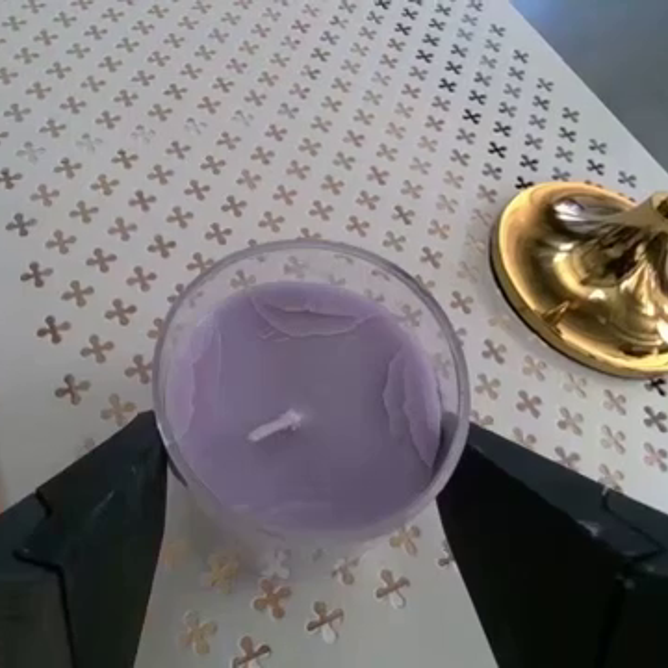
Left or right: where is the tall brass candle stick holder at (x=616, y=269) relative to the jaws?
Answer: Right.
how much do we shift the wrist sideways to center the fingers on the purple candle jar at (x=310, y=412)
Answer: Left: 0.1 centimetres.
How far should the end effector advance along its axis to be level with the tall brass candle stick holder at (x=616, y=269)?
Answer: 6.3 centimetres.
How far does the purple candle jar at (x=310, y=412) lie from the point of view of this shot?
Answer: 10.0 centimetres.
